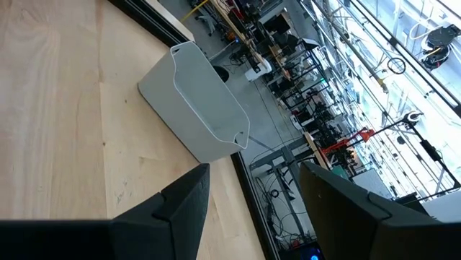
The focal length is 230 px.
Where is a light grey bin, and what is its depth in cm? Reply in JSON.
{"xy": [186, 103], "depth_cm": 34.6}
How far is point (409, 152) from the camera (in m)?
3.509
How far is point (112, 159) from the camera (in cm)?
25.7
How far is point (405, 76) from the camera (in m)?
3.754
